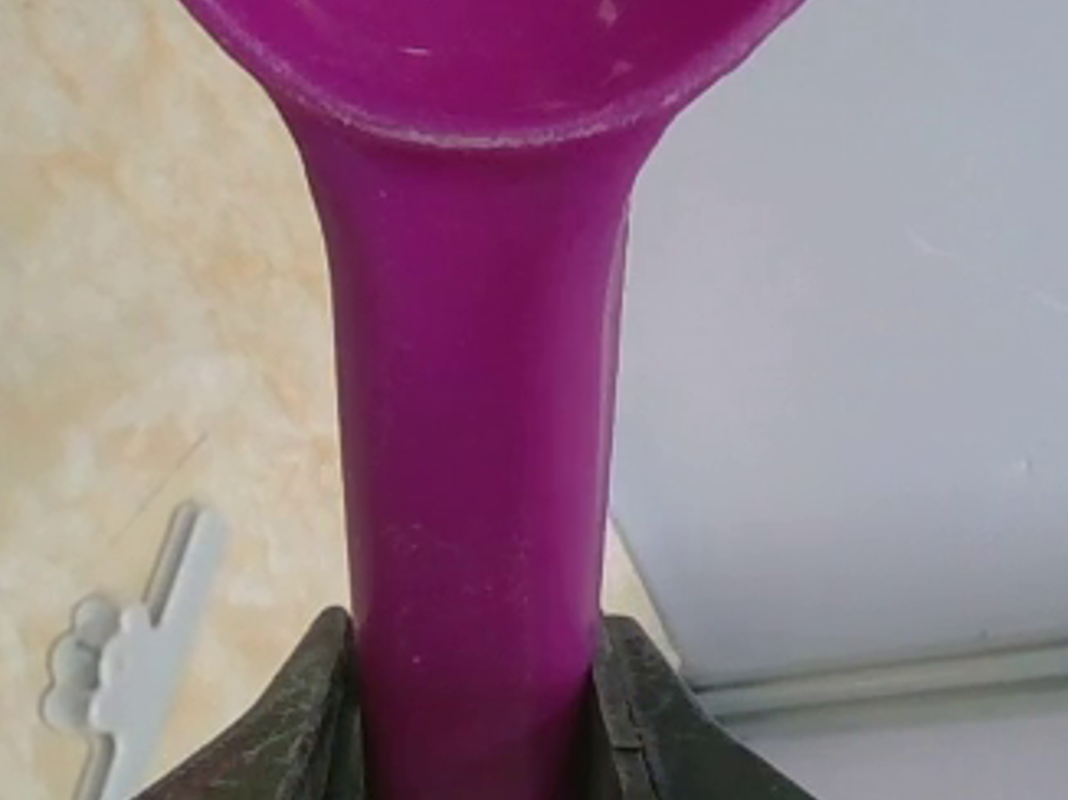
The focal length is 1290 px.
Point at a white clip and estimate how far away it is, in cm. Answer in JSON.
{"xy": [119, 663], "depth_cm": 42.7}
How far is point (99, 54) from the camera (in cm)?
48.7
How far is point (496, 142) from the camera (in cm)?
8.7
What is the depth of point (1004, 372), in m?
0.633
